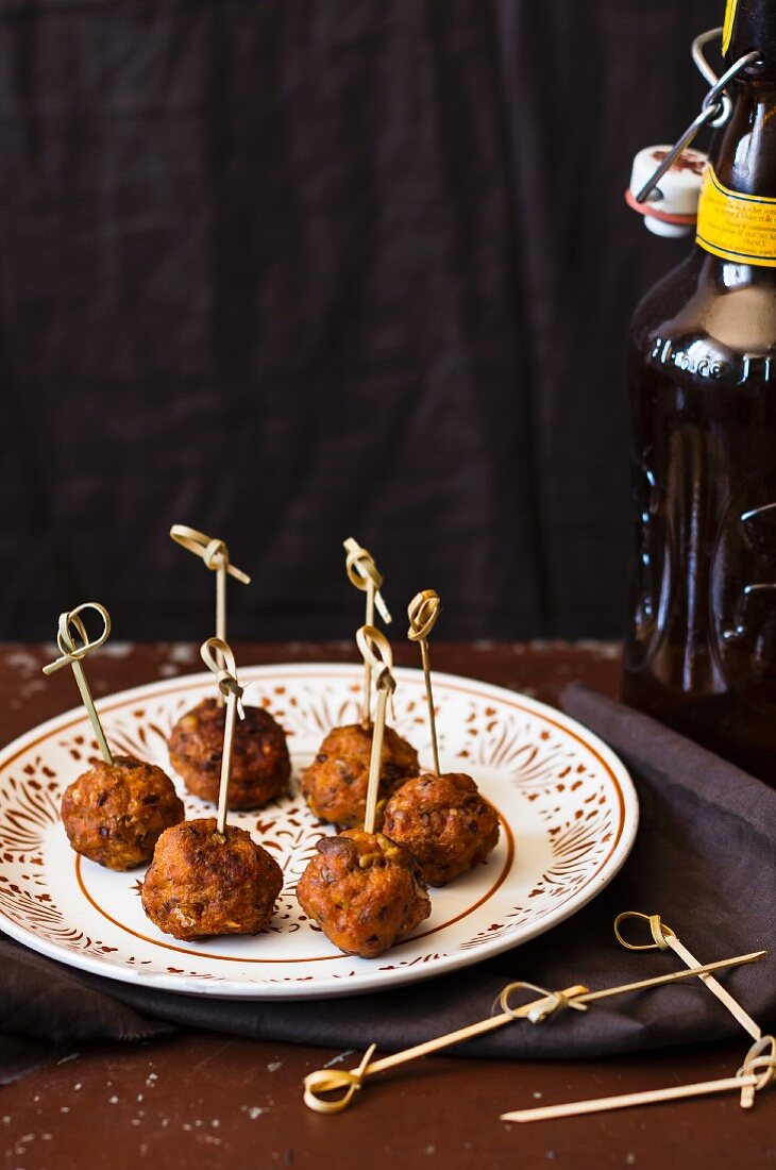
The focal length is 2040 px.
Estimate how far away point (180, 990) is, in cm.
54.3
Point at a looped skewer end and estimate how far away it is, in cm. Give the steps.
Location: (544, 1004)
Opposite edges: (493, 1005), (586, 995)
Apparent size = √((586 - 493)² + (1005 - 995)²) = 94 px
Real size ≈ 2.5 cm
Depth = focal length × real size / apparent size = 2040 × 2.5 / 94 = 54.3 cm
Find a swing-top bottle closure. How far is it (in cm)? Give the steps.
Location: (679, 162)
Opposite edges: (648, 230), (721, 28)
Apparent size = √((721 - 648)² + (230 - 28)²) = 215 px
Real size ≈ 6.9 cm
Depth = focal length × real size / apparent size = 2040 × 6.9 / 215 = 65.5 cm
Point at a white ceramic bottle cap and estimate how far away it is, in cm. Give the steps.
Location: (669, 188)
Opposite edges: (668, 147), (669, 235)
Apparent size = √((669 - 668)² + (235 - 147)²) = 88 px
Real size ≈ 2.9 cm
Depth = focal length × real size / apparent size = 2040 × 2.9 / 88 = 67.2 cm
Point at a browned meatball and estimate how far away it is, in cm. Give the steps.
Location: (211, 882)
Opposite edges: (145, 879), (282, 885)
Apparent size = √((282 - 145)² + (885 - 879)²) = 137 px
Real size ≈ 3.8 cm
Depth = focal length × real size / apparent size = 2040 × 3.8 / 137 = 56.6 cm
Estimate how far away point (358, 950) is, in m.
0.56
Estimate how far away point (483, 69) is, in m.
0.88
